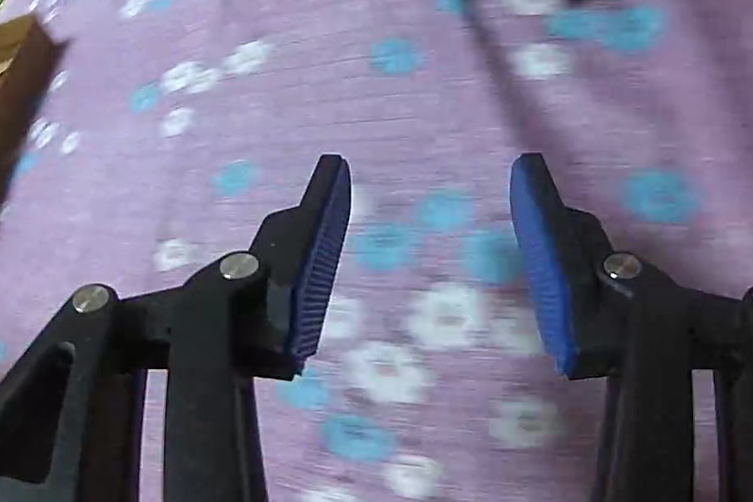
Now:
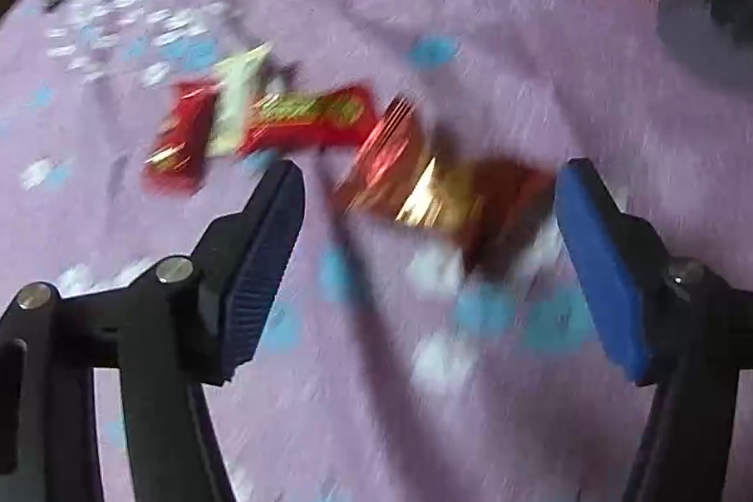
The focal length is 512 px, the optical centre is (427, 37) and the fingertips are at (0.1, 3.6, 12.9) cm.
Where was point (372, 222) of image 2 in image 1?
out of view
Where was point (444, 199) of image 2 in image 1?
out of view
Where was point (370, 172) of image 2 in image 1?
out of view
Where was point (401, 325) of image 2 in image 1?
[508, 34]
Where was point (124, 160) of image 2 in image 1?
out of view
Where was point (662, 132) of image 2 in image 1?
out of view
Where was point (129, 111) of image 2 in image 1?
out of view
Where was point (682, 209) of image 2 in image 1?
out of view
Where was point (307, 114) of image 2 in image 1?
out of view
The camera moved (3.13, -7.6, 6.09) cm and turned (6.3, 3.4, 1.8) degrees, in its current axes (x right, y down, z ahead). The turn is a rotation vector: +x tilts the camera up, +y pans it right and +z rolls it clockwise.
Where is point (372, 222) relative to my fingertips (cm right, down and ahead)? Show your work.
In image 1: out of view, so can't triangulate
Estimated depth ≈ 19.0 cm
Right of the camera ≈ -2.1 cm
Down from the camera ≈ 7.2 cm
From the fingertips = (right, down, depth) - fingertips = (-2.1, 7.2, 19.0) - (0.1, 3.6, 12.9) = (-2.2, 3.6, 6.1) cm
Is that point where the fingertips would close? no
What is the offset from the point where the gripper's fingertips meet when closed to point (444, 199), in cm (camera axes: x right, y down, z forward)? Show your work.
In image 1: out of view, so can't triangulate
Estimated depth ≈ 16.0 cm
Right of the camera ≈ 0.6 cm
Down from the camera ≈ 5.3 cm
From the fingertips = (right, down, depth) - fingertips = (0.6, 5.3, 16.0) - (0.1, 3.6, 12.9) = (0.5, 1.7, 3.1) cm
Is that point where the fingertips would close? no
